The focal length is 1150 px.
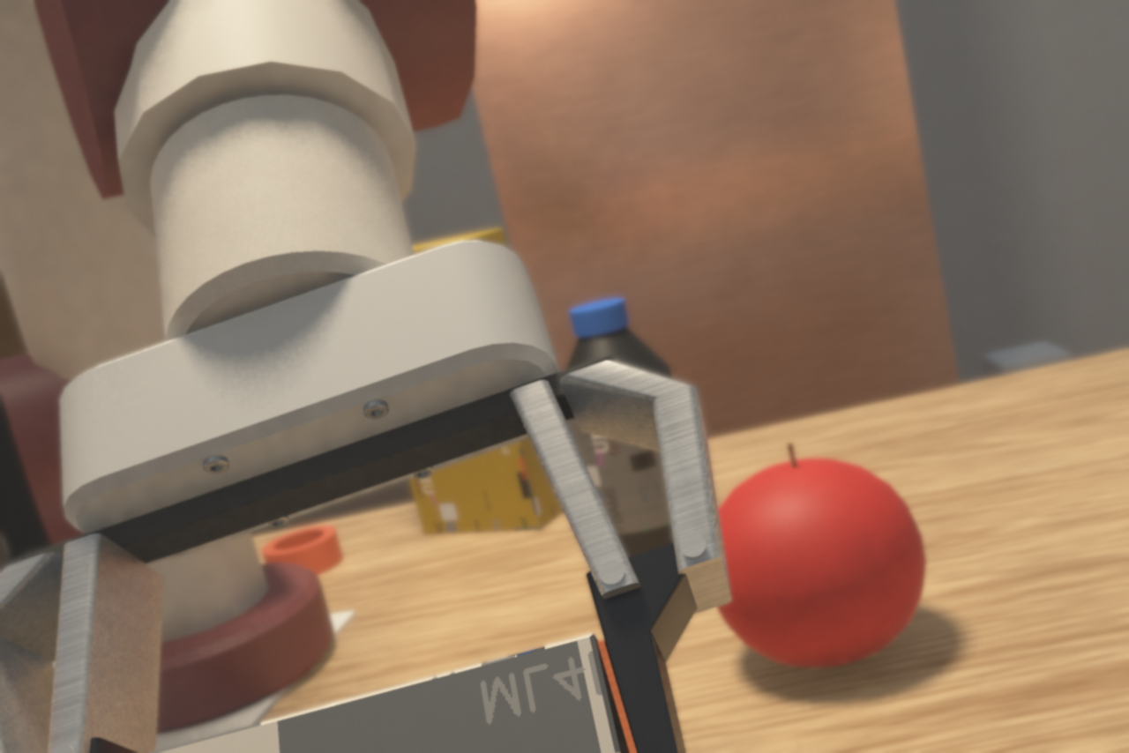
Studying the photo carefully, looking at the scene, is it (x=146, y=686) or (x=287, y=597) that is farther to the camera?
(x=287, y=597)

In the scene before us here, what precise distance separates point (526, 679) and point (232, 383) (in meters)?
0.086

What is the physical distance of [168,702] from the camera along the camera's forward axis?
1.686 feet

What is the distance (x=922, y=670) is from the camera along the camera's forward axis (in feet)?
1.400

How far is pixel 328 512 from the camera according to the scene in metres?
3.918

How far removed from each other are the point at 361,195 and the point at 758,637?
0.249m

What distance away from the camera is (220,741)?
0.203 m

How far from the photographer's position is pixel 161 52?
26.6 centimetres

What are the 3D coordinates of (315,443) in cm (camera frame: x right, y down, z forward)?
(-5.1, 1.4, 23.4)

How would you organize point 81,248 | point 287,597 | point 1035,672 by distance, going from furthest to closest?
1. point 287,597
2. point 81,248
3. point 1035,672

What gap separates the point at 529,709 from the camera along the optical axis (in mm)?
195

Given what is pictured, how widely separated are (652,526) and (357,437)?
379 mm

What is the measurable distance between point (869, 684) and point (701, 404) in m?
1.324

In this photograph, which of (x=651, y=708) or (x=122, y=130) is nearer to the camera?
(x=651, y=708)

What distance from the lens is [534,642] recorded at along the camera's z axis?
532 millimetres

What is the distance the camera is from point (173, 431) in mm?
230

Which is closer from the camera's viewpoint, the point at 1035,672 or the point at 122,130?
the point at 122,130

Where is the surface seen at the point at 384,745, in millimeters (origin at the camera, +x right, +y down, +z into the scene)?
(-31, 63, 197)

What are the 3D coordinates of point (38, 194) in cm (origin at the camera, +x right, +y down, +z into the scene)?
(-21.8, -7.6, 47.9)

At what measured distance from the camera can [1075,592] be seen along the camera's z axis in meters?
0.459

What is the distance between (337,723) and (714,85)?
1.548m

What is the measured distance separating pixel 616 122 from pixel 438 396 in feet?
4.868

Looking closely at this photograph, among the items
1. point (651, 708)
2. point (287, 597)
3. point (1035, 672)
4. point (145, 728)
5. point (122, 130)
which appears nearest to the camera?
point (651, 708)
